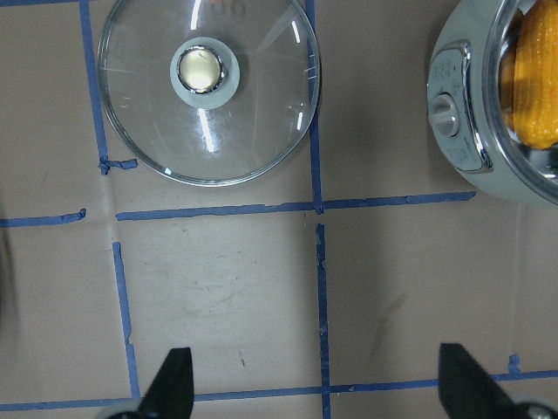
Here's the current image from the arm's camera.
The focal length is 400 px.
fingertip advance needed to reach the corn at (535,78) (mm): 220
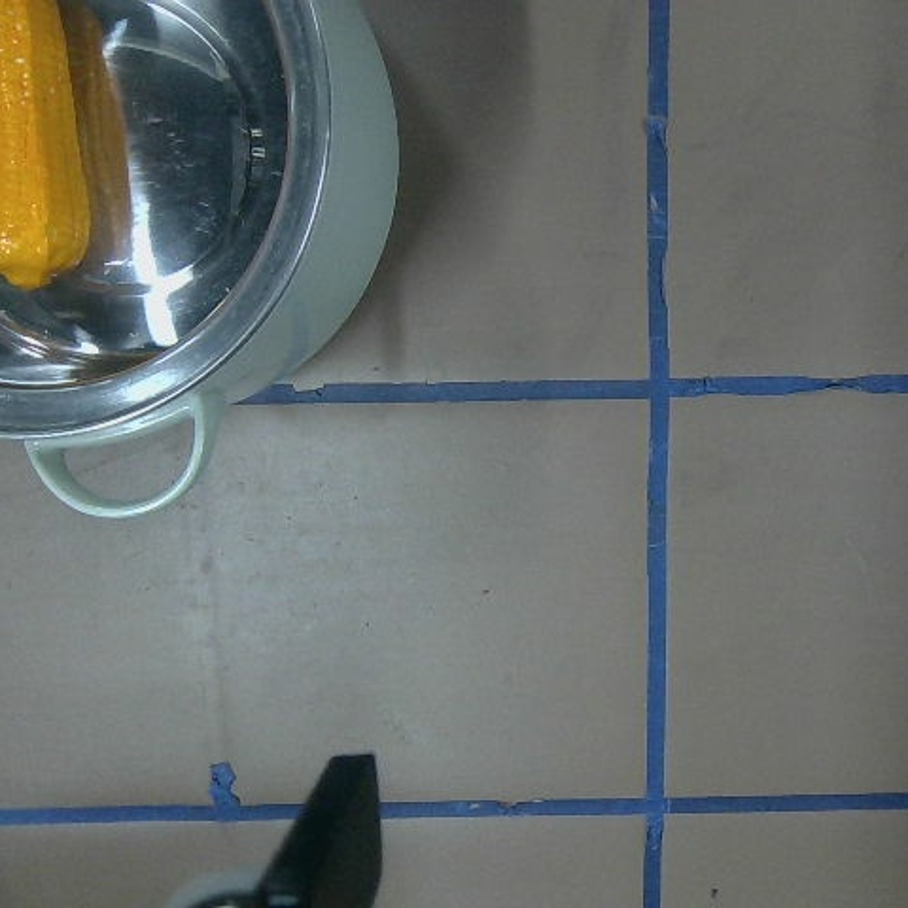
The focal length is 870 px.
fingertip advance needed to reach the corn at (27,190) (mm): 213
